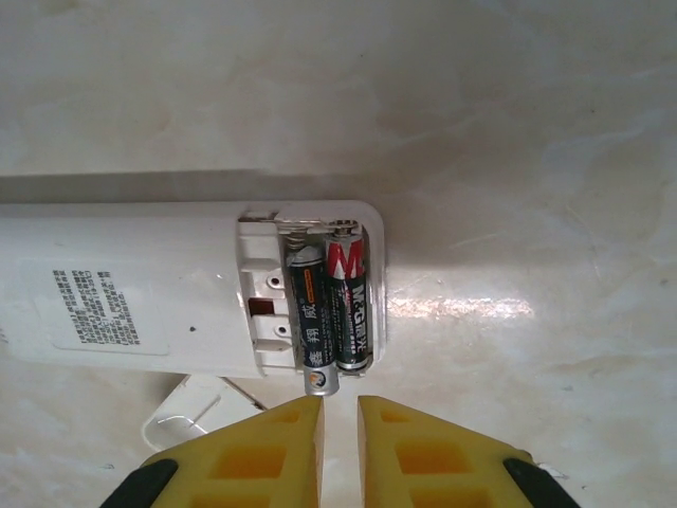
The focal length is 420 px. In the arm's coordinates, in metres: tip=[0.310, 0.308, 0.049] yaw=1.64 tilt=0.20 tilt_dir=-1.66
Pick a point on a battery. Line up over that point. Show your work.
Battery: pixel (304, 264)
Going straight down, the gripper lands at: (359, 345)
Offset right in the picture: about -0.014 m
Offset up in the picture: about 0.025 m
Picture right, in the arm's axes = (cos(yaw), sin(yaw)) = (cos(1.64), sin(1.64)) = (-0.069, 0.998)
Picture up, in the arm's axes = (-sin(yaw), cos(yaw)) = (-0.998, -0.069)
Move = offset right * picture right + offset up * picture up = -0.014 * (-0.069, 0.998) + 0.025 * (-0.998, -0.069) = (-0.024, -0.016) m
Target = tip + move = (0.310, 0.308) + (-0.024, -0.016) = (0.286, 0.292) m
Distance to move = sqrt((-0.024)^2 + (-0.016)^2) = 0.029 m
Lined up before the move (within 0.02 m)? 0.029 >= 0.02, so no
